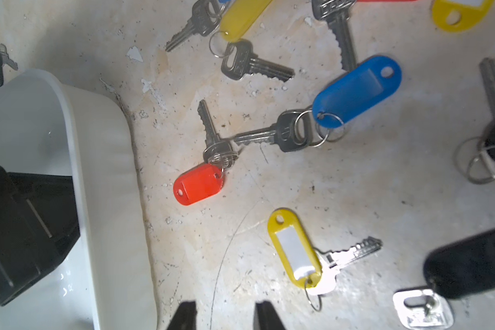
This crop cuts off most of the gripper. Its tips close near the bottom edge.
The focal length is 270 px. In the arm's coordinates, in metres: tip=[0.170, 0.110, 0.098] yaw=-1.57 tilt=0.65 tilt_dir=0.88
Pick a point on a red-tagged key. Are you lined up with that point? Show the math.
Red-tagged key: pixel (200, 182)
Spot straight below the gripper: (287, 241)
Gap right in the image ~ -0.064 m
Gap up in the image ~ 0.031 m
Image right, in the arm's axes = (cos(yaw), sin(yaw)) = (cos(-1.57), sin(-1.57)) = (0.001, -1.000)
Image up, in the arm's axes = (-sin(yaw), cos(yaw)) = (1.000, 0.001)
Move = gap right * image right + gap up * image up = -0.064 * (0.001, -1.000) + 0.031 * (1.000, 0.001) = (0.031, 0.064) m
Goal = tip + move = (0.170, 0.110) + (0.031, 0.064) = (0.201, 0.174) m
Distance to move = sqrt(0.031**2 + 0.064**2) = 0.071 m
Lined up (within 0.02 m)? 0.071 >= 0.02, so no
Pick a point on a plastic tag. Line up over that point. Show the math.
Plastic tag: pixel (364, 86)
Spot straight below the gripper: (287, 241)
Gap right in the image ~ 0.040 m
Gap up in the image ~ 0.087 m
Image right, in the arm's axes = (cos(yaw), sin(yaw)) = (cos(-1.57), sin(-1.57)) = (0.001, -1.000)
Image up, in the arm's axes = (-sin(yaw), cos(yaw)) = (1.000, 0.001)
Move = gap right * image right + gap up * image up = 0.040 * (0.001, -1.000) + 0.087 * (1.000, 0.001) = (0.087, -0.040) m
Goal = tip + move = (0.170, 0.110) + (0.087, -0.040) = (0.257, 0.070) m
Distance to move = sqrt(0.087**2 + (-0.040)**2) = 0.096 m
Lined up before moving (within 0.02 m)? 0.096 >= 0.02, so no
